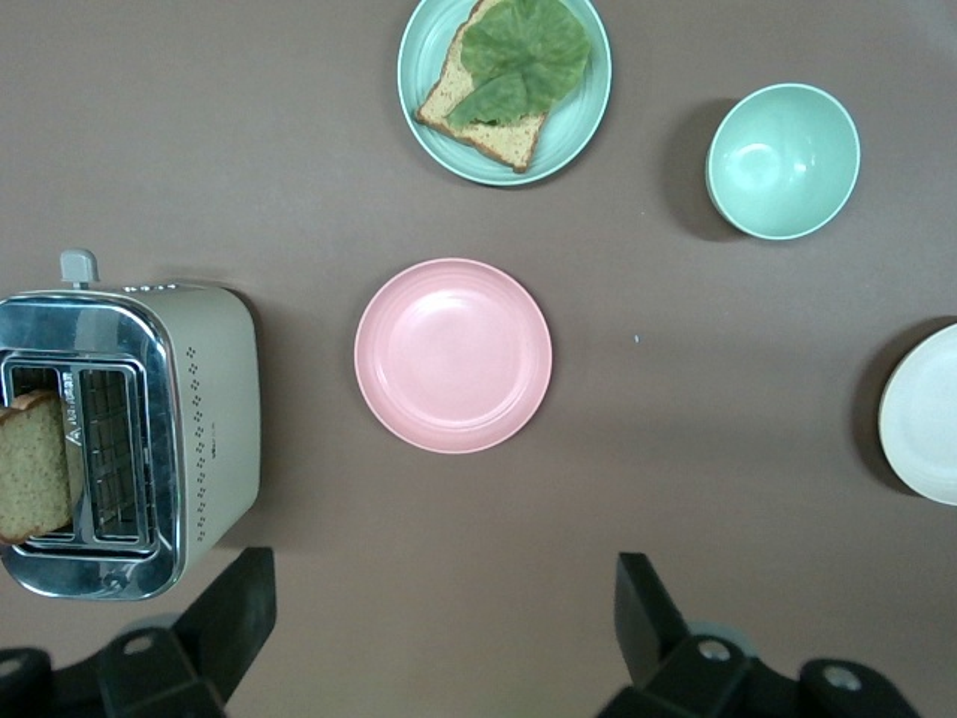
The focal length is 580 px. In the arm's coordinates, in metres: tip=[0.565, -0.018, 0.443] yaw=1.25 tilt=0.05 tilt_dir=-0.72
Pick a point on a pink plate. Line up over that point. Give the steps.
Pink plate: at (452, 355)
Where the gripper would land: (482, 367)
Offset right in the image ≈ -0.032 m
Offset up in the image ≈ 0.013 m
Image right, in the arm's axes = (cos(yaw), sin(yaw)) = (cos(1.25), sin(1.25)) = (0.315, 0.949)
Image up, in the arm's axes = (-sin(yaw), cos(yaw)) = (-0.949, 0.315)
Move = offset right · image right + offset up · image up = -0.032 · (0.315, 0.949) + 0.013 · (-0.949, 0.315) = (-0.022, -0.026) m
New position = tip + move = (0.565, -0.018) + (-0.022, -0.026) = (0.543, -0.044) m
Length of the move = √((-0.022)² + (-0.026)²) = 0.034 m
Lined up already (within 0.02 m)? 0.034 ≥ 0.02, so no
